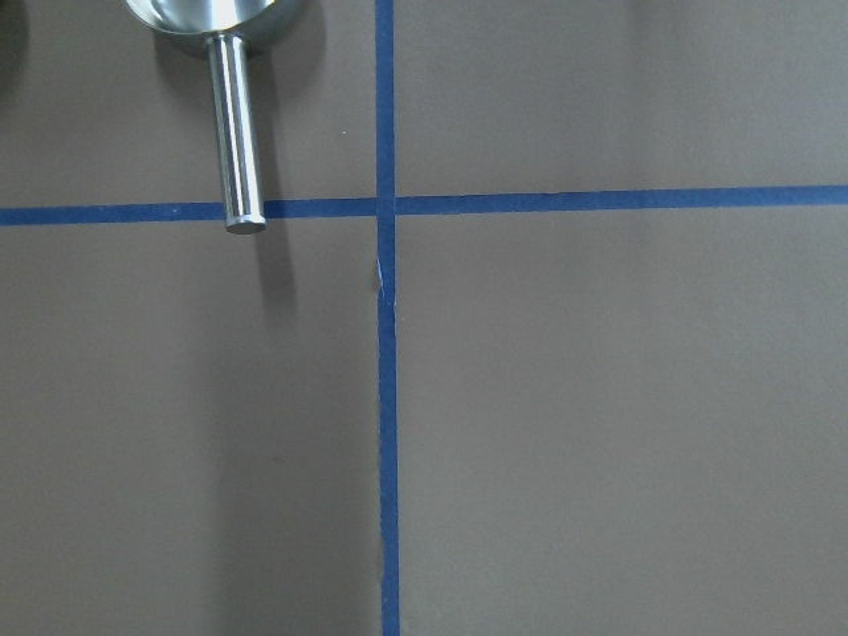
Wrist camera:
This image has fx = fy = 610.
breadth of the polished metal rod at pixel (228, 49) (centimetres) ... 1.7
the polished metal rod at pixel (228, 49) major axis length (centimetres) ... 9.8
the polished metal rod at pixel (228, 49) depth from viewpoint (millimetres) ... 296
